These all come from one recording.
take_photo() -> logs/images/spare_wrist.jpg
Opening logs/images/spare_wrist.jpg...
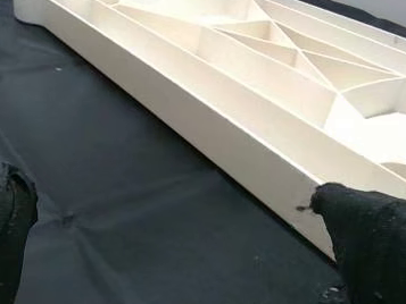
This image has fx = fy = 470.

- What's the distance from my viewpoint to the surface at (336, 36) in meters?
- From where the picture was taken, the surface at (336, 36) is about 0.547 metres away.
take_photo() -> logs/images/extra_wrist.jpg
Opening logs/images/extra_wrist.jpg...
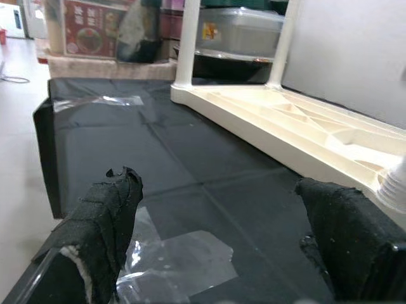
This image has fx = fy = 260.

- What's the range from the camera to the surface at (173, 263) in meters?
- From the lens, the surface at (173, 263) is about 0.208 metres away.
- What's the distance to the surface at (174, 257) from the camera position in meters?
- The z-distance from the camera to the surface at (174, 257) is 0.213 metres.
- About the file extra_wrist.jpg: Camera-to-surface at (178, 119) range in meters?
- In camera coordinates, the surface at (178, 119) has a depth of 0.496 metres.
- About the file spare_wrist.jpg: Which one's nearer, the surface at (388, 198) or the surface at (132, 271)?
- Of the two, the surface at (388, 198) and the surface at (132, 271), the one nearest the camera is the surface at (388, 198).
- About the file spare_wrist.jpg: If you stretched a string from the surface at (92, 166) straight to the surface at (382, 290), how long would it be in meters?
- The vector from the surface at (92, 166) to the surface at (382, 290) has a length of 0.218 metres.
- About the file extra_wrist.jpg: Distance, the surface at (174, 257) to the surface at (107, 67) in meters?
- Straight-line distance, the surface at (174, 257) to the surface at (107, 67): 0.953 metres.
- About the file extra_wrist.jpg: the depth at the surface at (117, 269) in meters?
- Along the camera's viewing axis, the surface at (117, 269) is 0.076 metres out.
